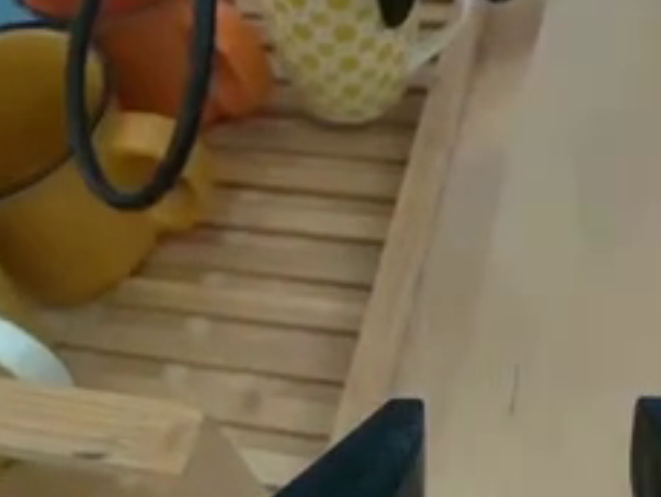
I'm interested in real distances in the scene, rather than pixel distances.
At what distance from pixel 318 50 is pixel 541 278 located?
0.159 m

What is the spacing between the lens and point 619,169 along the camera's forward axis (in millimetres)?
485

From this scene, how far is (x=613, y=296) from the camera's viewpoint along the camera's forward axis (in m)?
0.441

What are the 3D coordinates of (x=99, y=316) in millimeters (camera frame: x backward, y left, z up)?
(-492, 116, -35)

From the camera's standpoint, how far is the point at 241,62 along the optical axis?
1.655 ft

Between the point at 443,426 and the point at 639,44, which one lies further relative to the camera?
the point at 639,44

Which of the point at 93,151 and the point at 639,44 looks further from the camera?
the point at 639,44

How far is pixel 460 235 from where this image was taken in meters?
0.480

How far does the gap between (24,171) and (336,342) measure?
7.55 inches

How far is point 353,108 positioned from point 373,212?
6.2cm

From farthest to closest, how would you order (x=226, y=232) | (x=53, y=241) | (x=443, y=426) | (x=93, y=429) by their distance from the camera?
(x=226, y=232) > (x=53, y=241) > (x=443, y=426) > (x=93, y=429)

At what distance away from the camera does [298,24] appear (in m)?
0.462

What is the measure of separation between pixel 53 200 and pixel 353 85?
0.533 feet

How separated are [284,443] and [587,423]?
0.450 feet

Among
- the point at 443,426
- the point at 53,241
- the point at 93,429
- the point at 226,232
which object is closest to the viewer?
the point at 93,429

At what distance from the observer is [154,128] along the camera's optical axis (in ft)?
1.475

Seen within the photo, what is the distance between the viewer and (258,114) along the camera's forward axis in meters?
0.554

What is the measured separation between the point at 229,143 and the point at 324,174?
0.065 m

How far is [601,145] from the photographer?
0.496m

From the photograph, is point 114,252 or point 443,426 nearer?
point 443,426

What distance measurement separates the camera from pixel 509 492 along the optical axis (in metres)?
0.396

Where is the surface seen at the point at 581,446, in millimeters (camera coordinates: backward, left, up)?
(-400, -111, -87)

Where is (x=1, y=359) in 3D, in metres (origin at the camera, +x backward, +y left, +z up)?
(-0.362, 0.121, -0.042)
